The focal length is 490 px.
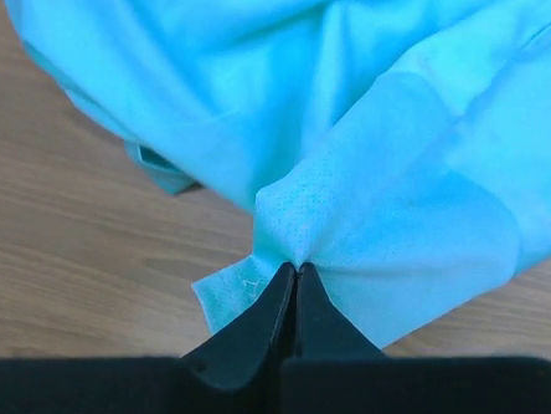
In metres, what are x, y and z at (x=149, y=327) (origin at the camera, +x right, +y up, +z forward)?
(-0.068, -0.065, 0.269)

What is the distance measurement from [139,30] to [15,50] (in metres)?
0.126

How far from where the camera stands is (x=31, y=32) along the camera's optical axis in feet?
0.722

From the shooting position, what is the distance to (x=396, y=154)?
21.0cm

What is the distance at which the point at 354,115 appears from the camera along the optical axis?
0.207 m

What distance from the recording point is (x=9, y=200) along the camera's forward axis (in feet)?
0.943

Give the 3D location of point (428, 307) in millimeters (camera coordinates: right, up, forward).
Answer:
(71, -46, 220)

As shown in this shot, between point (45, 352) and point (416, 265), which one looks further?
point (45, 352)

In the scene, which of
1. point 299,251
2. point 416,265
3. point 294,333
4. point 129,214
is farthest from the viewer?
point 129,214

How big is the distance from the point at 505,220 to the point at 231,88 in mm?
143

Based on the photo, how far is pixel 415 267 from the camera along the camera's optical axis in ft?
0.672

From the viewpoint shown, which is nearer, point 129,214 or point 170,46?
point 170,46

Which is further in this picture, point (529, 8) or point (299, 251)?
point (529, 8)

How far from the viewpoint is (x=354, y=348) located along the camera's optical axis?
83 millimetres

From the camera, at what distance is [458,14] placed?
23.7cm

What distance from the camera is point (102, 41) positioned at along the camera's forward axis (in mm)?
214

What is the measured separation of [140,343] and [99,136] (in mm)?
117

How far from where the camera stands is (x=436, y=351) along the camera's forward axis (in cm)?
24.2

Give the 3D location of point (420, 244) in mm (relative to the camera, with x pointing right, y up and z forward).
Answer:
(62, -16, 206)

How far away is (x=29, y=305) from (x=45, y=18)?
0.155 metres

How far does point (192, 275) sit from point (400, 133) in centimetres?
13.2

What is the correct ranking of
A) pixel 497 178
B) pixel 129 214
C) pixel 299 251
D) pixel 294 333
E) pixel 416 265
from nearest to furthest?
pixel 294 333
pixel 299 251
pixel 416 265
pixel 497 178
pixel 129 214

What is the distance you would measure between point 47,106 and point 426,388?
0.980ft
